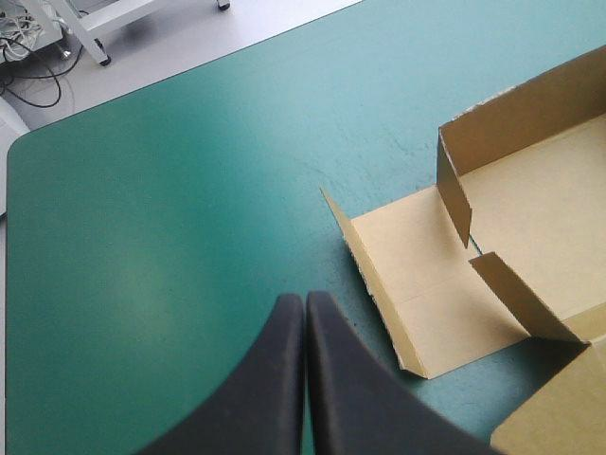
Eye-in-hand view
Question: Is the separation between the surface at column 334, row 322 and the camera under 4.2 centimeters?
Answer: No.

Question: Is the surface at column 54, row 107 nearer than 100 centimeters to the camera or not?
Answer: No.

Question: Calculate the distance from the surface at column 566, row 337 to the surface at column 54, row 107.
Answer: Estimated: 199.7 centimeters.

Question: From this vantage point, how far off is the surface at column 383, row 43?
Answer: I'd estimate 64.3 centimeters.

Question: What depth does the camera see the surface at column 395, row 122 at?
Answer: Roughly 57.4 centimeters.

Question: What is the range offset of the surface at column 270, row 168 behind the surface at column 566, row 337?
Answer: Something like 19.7 centimeters.

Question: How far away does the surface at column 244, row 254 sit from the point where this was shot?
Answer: It's 52.3 centimeters away.

